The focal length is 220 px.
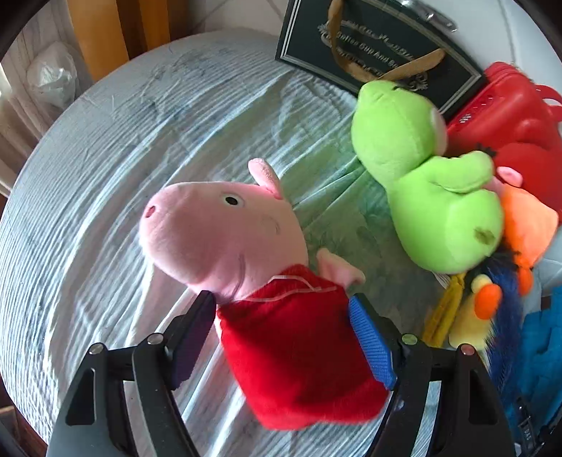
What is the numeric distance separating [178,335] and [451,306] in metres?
0.252

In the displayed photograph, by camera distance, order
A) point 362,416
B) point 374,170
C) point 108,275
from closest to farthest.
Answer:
1. point 362,416
2. point 108,275
3. point 374,170

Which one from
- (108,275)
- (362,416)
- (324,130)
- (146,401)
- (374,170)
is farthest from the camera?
(324,130)

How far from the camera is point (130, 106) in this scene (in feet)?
0.663

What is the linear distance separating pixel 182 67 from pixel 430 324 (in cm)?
46.9

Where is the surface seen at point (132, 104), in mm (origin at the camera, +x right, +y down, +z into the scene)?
(-189, -161, 203)

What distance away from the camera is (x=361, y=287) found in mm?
197

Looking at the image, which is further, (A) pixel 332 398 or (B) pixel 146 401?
(A) pixel 332 398

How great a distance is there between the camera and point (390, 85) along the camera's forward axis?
0.495 ft

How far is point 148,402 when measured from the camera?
3.9 centimetres

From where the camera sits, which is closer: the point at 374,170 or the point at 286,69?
the point at 374,170

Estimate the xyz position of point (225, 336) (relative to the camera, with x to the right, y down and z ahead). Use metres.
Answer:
(-0.031, 0.061, 0.112)

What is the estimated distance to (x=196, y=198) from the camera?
0.113 metres

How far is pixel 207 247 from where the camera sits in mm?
109

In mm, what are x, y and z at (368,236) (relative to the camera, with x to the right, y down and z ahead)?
(90, 8, 214)

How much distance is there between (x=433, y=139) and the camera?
136 millimetres

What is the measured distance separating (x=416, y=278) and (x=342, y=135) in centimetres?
18.8

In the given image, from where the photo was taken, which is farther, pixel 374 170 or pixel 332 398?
pixel 374 170

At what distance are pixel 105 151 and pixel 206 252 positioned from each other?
7.90 inches

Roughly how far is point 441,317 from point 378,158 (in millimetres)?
185

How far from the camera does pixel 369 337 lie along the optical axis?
0.274 ft

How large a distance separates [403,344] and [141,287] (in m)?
0.183

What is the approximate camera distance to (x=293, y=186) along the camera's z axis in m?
0.210
